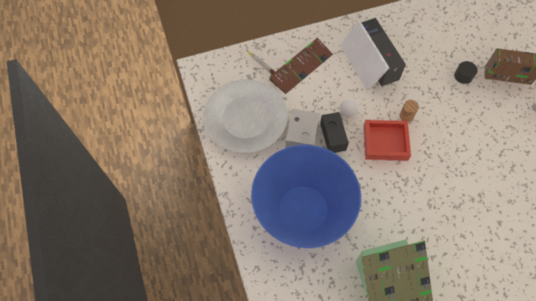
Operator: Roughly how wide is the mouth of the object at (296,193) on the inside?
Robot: 19.3 cm
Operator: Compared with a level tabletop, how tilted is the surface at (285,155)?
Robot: 64°
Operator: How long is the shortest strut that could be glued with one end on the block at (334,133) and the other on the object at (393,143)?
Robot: 3.8 cm
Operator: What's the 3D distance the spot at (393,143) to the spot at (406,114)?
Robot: 6.7 cm
